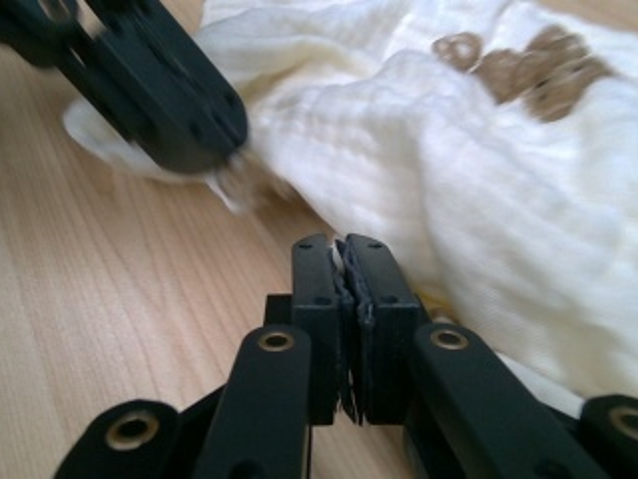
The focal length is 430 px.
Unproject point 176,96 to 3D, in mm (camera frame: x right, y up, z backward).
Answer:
(-33, 33, -97)

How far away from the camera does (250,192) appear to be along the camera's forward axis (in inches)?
5.94

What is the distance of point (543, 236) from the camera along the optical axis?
0.085 meters

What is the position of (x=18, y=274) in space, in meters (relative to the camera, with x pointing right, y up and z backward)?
(-0.100, -0.012, -0.140)

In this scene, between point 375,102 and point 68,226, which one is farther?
point 68,226

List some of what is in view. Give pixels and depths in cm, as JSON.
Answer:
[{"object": "cloth", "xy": [519, 200], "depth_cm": 8.8}]

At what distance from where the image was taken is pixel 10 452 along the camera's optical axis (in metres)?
0.114

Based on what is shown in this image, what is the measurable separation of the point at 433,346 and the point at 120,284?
107 mm

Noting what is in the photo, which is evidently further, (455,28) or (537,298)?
(455,28)

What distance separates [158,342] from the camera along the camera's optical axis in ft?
0.415

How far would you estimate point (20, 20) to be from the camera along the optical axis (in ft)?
0.272

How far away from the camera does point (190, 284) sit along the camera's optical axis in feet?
0.443

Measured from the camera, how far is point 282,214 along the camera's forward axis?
0.146 m

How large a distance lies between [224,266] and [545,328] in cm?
9.1

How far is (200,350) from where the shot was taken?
12.5cm

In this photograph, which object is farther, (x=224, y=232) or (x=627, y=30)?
(x=627, y=30)
